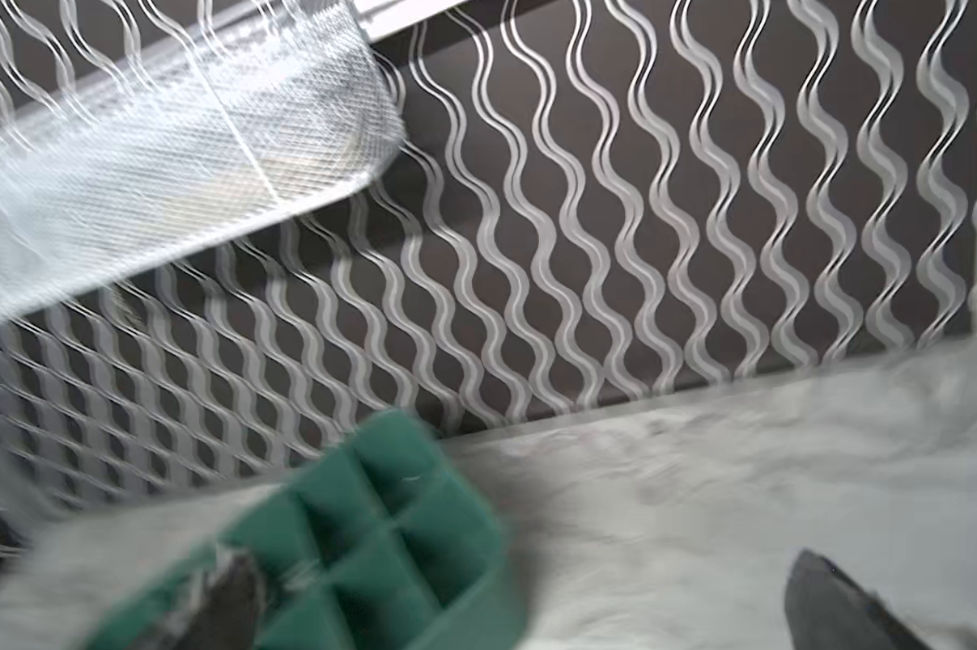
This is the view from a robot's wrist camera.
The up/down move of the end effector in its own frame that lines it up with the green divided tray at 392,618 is 33.9 cm down.
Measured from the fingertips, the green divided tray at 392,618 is 41.5 cm away.
